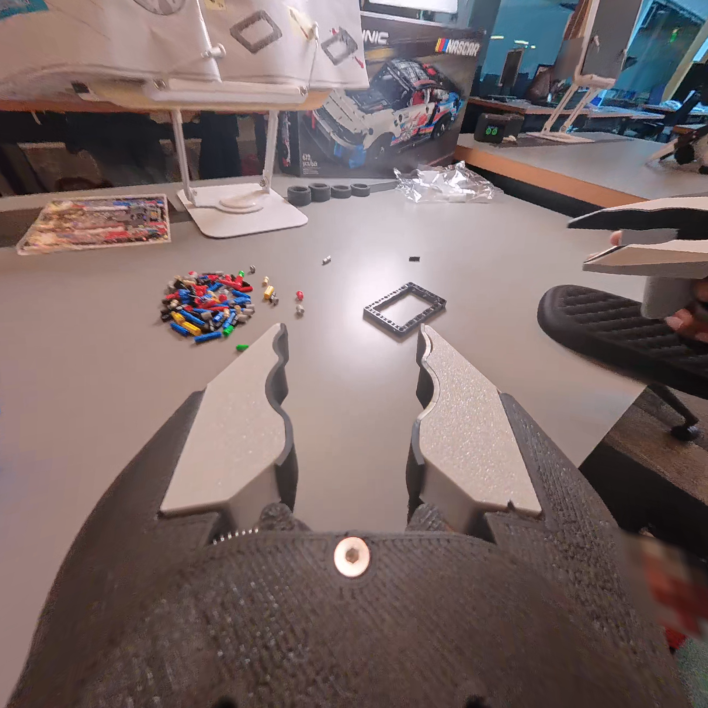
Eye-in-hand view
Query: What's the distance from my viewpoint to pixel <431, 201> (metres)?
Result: 0.632 metres
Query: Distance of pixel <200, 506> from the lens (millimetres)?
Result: 61 millimetres
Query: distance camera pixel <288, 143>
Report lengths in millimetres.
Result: 648 millimetres
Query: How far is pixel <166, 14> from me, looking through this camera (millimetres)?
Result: 317 millimetres
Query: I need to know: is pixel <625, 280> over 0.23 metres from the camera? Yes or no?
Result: yes
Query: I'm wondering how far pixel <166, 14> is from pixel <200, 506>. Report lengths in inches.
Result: 19.6 inches
